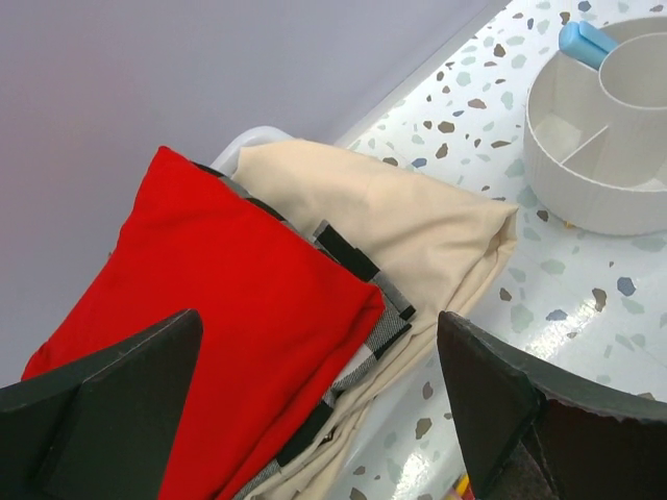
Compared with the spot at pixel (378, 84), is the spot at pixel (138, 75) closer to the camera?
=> yes
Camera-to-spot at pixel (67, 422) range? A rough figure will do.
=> 0.07 metres
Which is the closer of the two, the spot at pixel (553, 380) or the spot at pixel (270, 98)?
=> the spot at pixel (553, 380)
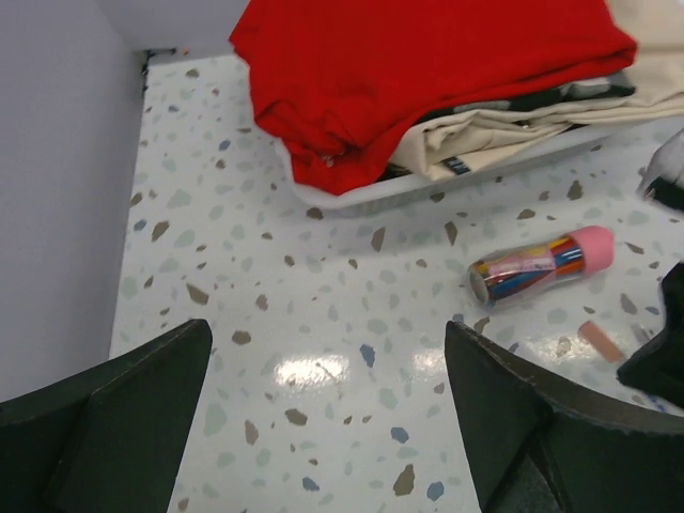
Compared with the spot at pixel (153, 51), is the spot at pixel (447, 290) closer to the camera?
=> yes
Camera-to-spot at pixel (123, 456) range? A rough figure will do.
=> 0.09 metres
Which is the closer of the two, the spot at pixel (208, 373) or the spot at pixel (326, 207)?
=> the spot at pixel (326, 207)
